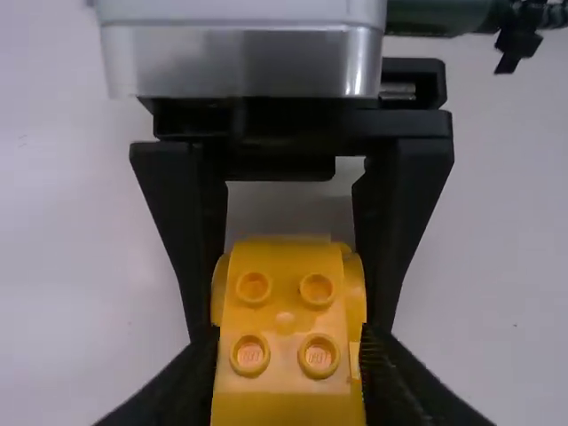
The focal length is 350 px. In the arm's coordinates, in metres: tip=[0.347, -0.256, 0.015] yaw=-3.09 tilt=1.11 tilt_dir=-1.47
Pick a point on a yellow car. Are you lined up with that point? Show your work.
Yellow car: pixel (284, 301)
Going straight down, the gripper lands at: (293, 342)
Offset right in the image: about -0.001 m
Offset up in the image: about 0.007 m
Image right, in the arm's axes = (cos(yaw), sin(yaw)) = (cos(-3.09), sin(-3.09)) = (-0.999, -0.052)
Image up, in the arm's axes = (-sin(yaw), cos(yaw)) = (0.052, -0.999)
Move = offset right * image right + offset up * image up = -0.001 * (-0.999, -0.052) + 0.007 * (0.052, -0.999) = (0.001, -0.007) m
Target = tip + move = (0.347, -0.256) + (0.001, -0.007) = (0.348, -0.263) m
Length of the move = sqrt(0.001^2 + (-0.007)^2) = 0.007 m
Lined up (within 0.02 m)? 0.007 < 0.02, so yes
